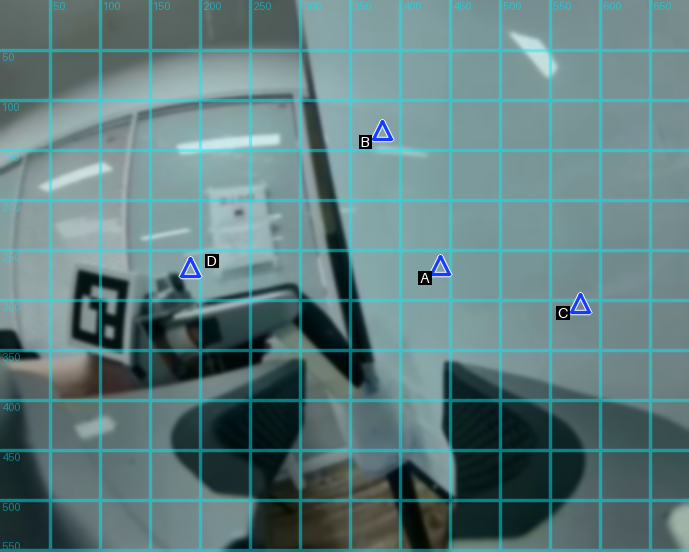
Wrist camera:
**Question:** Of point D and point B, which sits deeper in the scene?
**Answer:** Point D.

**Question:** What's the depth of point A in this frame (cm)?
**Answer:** 14.7 centimeters.

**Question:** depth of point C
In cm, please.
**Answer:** 6.9 centimeters.

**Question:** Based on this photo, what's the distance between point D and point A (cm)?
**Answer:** 131.8 centimeters.

